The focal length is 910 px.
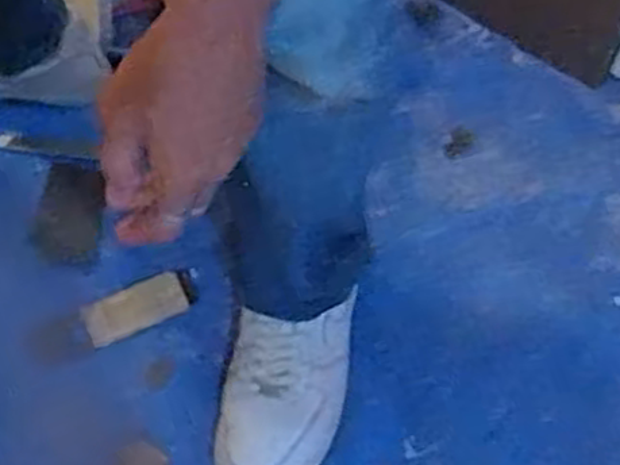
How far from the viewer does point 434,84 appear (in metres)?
1.038

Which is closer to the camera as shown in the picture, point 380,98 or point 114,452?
point 114,452

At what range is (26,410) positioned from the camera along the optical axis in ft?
2.808

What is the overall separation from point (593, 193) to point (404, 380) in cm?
27.5

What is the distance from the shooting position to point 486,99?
1019mm

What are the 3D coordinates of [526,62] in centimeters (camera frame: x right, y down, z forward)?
(24.3, -19.1, 103.1)

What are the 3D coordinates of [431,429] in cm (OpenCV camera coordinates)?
(11.2, 18.1, 84.1)

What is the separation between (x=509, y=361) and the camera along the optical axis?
2.843 ft

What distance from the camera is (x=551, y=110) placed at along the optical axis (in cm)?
99.8

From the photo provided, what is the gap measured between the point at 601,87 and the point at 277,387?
51.7 centimetres

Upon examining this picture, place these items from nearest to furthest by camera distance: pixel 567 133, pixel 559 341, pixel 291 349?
pixel 291 349
pixel 559 341
pixel 567 133

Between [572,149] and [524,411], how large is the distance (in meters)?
0.293

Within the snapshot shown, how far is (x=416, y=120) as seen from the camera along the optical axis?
1014 mm

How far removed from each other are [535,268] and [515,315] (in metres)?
0.056

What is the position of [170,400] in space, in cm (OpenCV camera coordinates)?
(-13.3, 16.1, 86.2)

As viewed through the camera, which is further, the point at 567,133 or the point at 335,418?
the point at 567,133

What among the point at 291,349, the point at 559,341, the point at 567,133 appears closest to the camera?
the point at 291,349

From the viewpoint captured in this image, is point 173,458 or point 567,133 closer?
point 173,458

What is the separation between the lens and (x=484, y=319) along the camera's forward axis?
0.891 meters

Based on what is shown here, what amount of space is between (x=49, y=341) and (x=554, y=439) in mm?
494

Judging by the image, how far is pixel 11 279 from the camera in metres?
0.923

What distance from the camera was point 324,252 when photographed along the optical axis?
3.025 feet

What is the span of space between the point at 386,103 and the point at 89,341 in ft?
1.366
